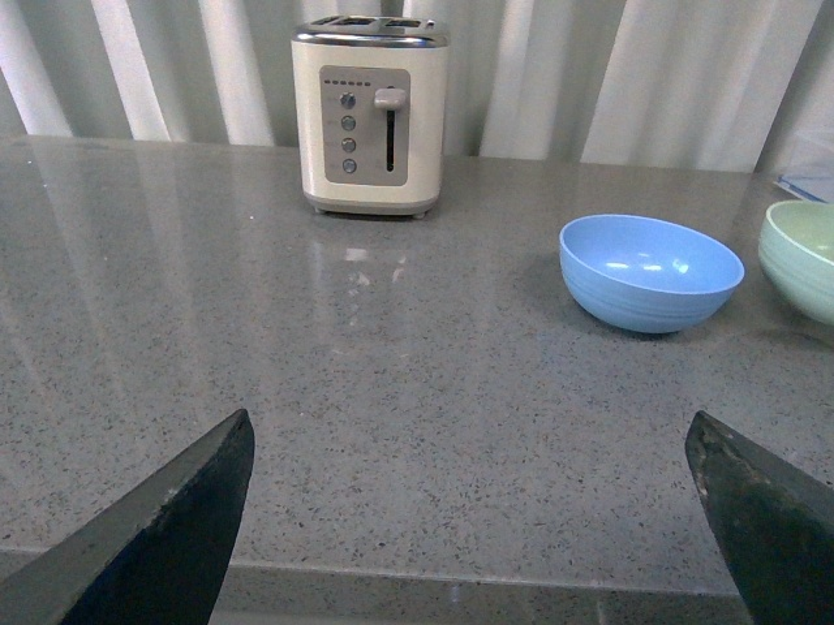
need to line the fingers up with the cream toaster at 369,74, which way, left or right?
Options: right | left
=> left
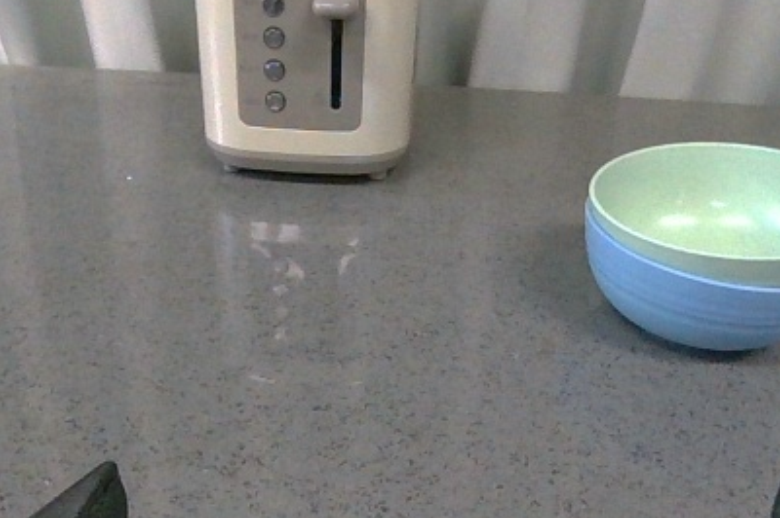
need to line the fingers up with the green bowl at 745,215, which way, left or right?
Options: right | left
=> right
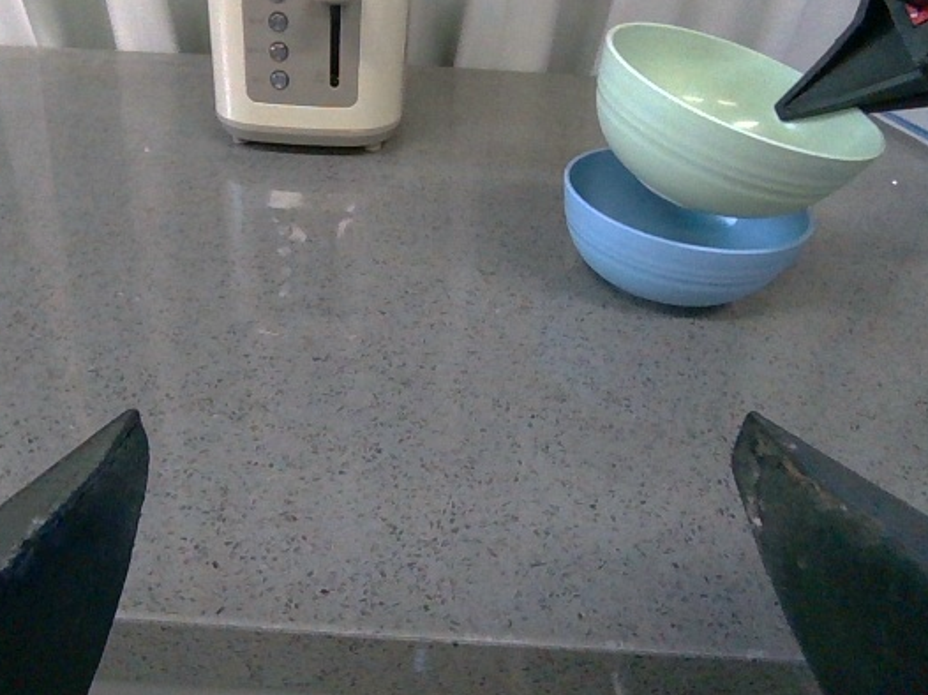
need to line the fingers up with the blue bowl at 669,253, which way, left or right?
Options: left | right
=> right
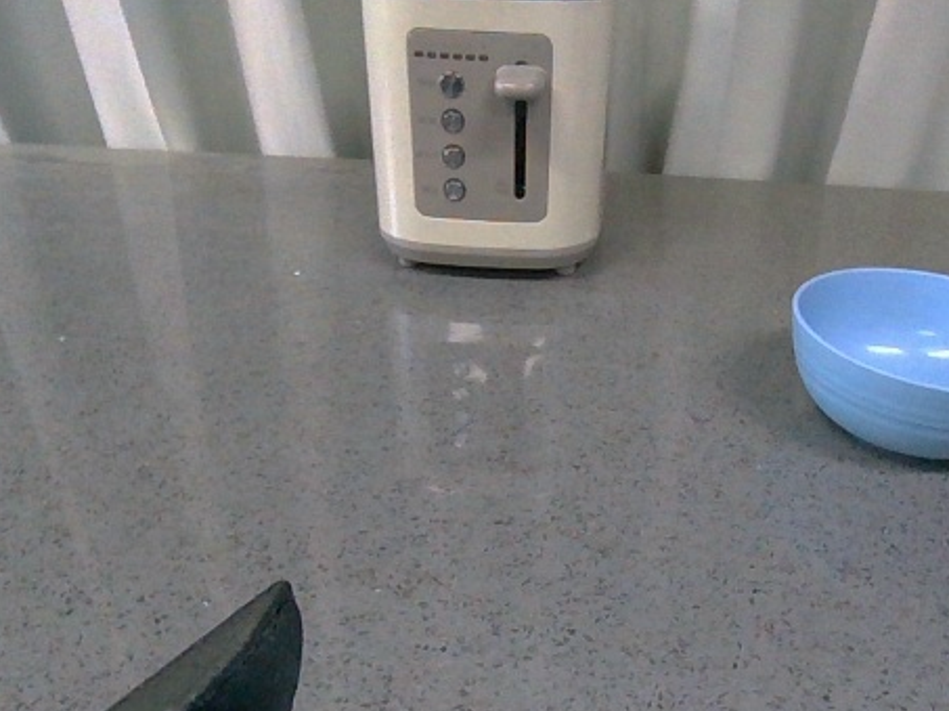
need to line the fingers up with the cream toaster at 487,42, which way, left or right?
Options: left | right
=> left
